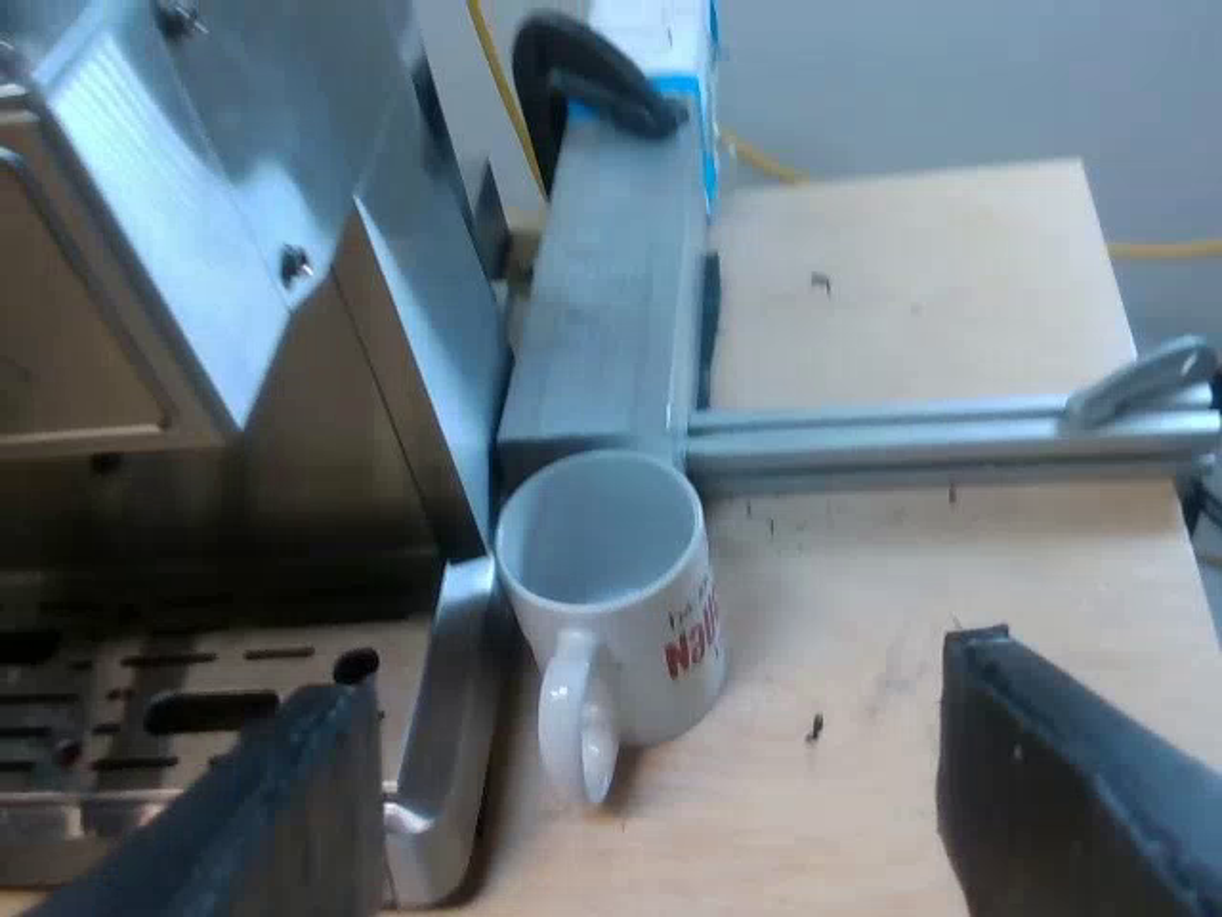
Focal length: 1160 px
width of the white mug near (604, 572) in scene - 7.4cm
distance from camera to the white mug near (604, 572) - 49.7cm
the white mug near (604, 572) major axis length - 12.1cm
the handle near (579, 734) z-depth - 41.3cm
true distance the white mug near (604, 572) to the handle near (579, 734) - 9.8cm
